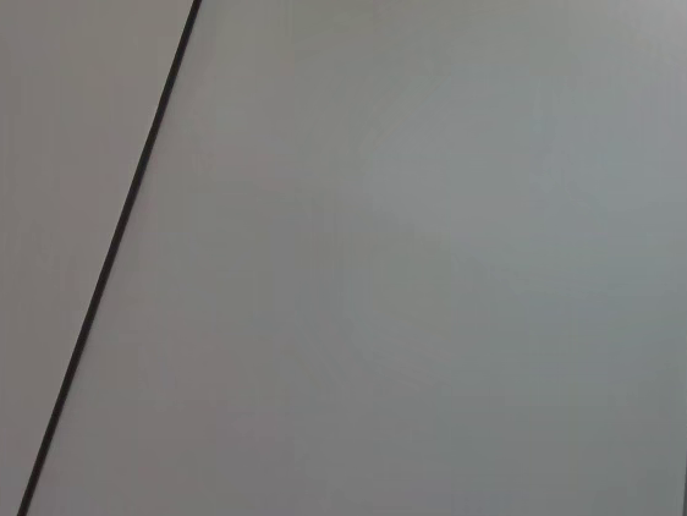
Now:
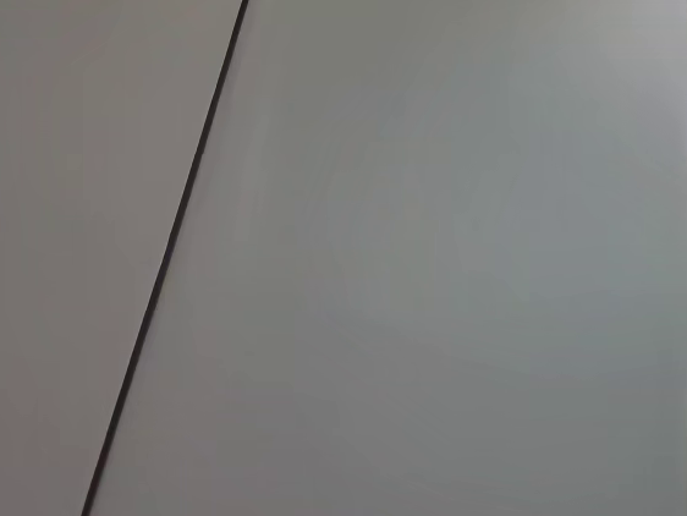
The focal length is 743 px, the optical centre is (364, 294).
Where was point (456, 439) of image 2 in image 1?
[455, 335]
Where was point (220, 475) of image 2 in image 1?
[209, 355]
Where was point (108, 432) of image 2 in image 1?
[91, 304]
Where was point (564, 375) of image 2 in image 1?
[570, 277]
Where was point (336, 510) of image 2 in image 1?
[328, 397]
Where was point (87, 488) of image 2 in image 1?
[69, 359]
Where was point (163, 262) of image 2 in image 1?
[151, 131]
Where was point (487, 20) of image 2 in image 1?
out of view
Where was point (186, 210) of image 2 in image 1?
[177, 77]
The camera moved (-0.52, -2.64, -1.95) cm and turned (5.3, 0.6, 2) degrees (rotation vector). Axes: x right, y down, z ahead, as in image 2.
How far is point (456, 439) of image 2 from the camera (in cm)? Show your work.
Same point in image 1: (455, 335)
Lens distortion: small
Without the rotation = (455, 335) rotated by (-5.3, -0.6, -2) degrees = (451, 401)
Disparity in y = 401 - 439 = -38 px
Pixels from centre = 401 - 294 = 107 px
Depth = (focal length × move down - pixels from centre × move ahead) / disparity = (743 × (-2.64) - 107 × (-1.95)) / (-38) = (-1961.52 - (-208.65)) / (-38) = -1752.87 / (-38) = 46.1 cm
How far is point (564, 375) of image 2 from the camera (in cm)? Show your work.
Same point in image 1: (570, 277)
Lens distortion: small
Without the rotation = (570, 277) rotated by (-5.3, -0.6, -2) degrees = (562, 339)
Disparity in y = 339 - 375 = -36 px
Pixels from centre = 339 - 294 = 45 px
Depth = (focal length × move down - pixels from centre × move ahead) / disparity = (743 × (-2.64) - 45 × (-1.95)) / (-36) = (-1961.52 - (-87.75)) / (-36) = -1873.77 / (-36) = 52.0 cm
